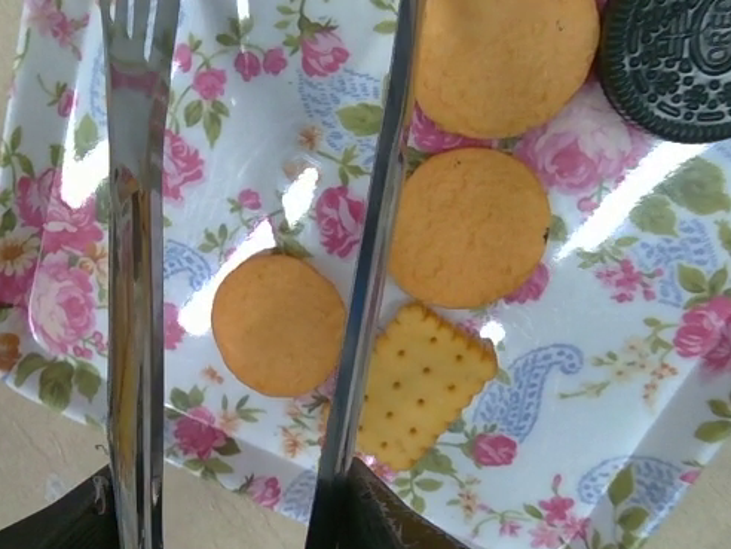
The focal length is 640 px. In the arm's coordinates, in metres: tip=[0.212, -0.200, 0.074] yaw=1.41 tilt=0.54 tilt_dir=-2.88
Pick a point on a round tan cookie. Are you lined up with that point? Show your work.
Round tan cookie: pixel (278, 323)
Where the gripper would land: (289, 393)
Offset right in the picture: about -0.004 m
Offset up in the picture: about 0.022 m
Picture right, in the arm's axes = (cos(yaw), sin(yaw)) = (cos(1.41), sin(1.41)) = (0.160, 0.987)
Picture up, in the arm's axes = (-sin(yaw), cos(yaw)) = (-0.987, 0.160)
Move = offset right * picture right + offset up * picture up = -0.004 * (0.160, 0.987) + 0.022 * (-0.987, 0.160) = (-0.022, 0.000) m
New position = tip + move = (0.212, -0.200) + (-0.022, 0.000) = (0.190, -0.200) m
Distance to move = sqrt((-0.022)^2 + 0.000^2) = 0.022 m
Lined up (within 0.02 m)? 0.022 >= 0.02, so no
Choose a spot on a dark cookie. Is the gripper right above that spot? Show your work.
Dark cookie: pixel (718, 60)
Where the gripper would land: (289, 393)
Offset right in the picture: about 0.096 m
Offset up in the picture: about 0.090 m
Picture right, in the arm's axes = (cos(yaw), sin(yaw)) = (cos(1.41), sin(1.41)) = (0.160, 0.987)
Picture up, in the arm's axes = (-sin(yaw), cos(yaw)) = (-0.987, 0.160)
Move = offset right * picture right + offset up * picture up = 0.096 * (0.160, 0.987) + 0.090 * (-0.987, 0.160) = (-0.073, 0.109) m
New position = tip + move = (0.212, -0.200) + (-0.073, 0.109) = (0.139, -0.091) m
Distance to move = sqrt((-0.073)^2 + 0.109^2) = 0.131 m
Lined up (within 0.02 m)? 0.131 >= 0.02, so no
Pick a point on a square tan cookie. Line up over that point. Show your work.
Square tan cookie: pixel (425, 384)
Where the gripper would land: (289, 393)
Offset right in the picture: about 0.040 m
Offset up in the picture: about 0.007 m
Picture right, in the arm's axes = (cos(yaw), sin(yaw)) = (cos(1.41), sin(1.41)) = (0.160, 0.987)
Picture up, in the arm's axes = (-sin(yaw), cos(yaw)) = (-0.987, 0.160)
Move = offset right * picture right + offset up * picture up = 0.040 * (0.160, 0.987) + 0.007 * (-0.987, 0.160) = (-0.001, 0.041) m
New position = tip + move = (0.212, -0.200) + (-0.001, 0.041) = (0.211, -0.159) m
Distance to move = sqrt((-0.001)^2 + 0.041^2) = 0.041 m
Lined up before the move (within 0.02 m)? 0.041 >= 0.02, so no
